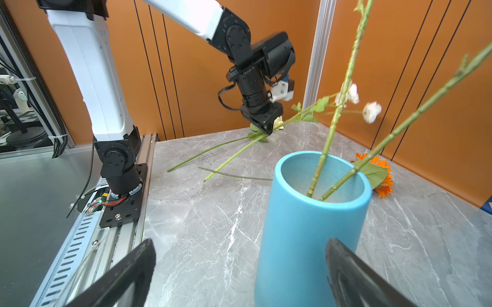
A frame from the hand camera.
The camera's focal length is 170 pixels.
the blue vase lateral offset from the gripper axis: Right: 0.046 metres
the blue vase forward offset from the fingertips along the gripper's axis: 0.025 metres
